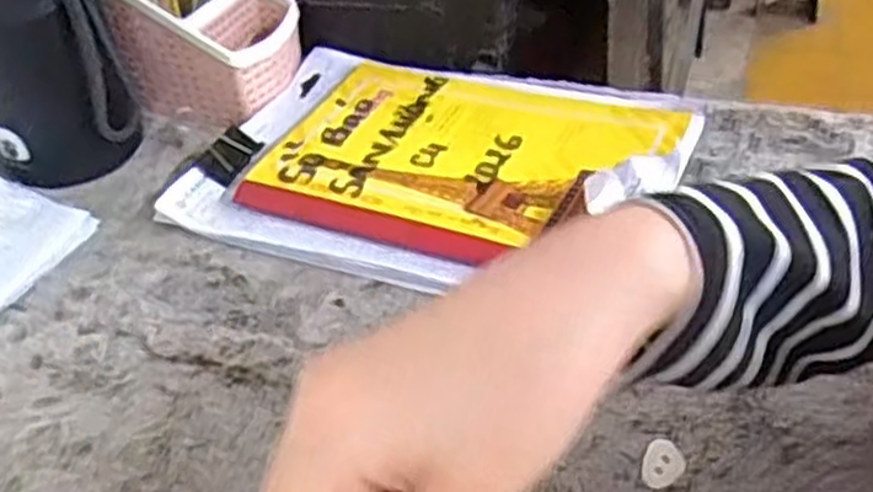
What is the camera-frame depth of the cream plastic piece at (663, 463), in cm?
40.0
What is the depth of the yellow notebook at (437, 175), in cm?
58.6
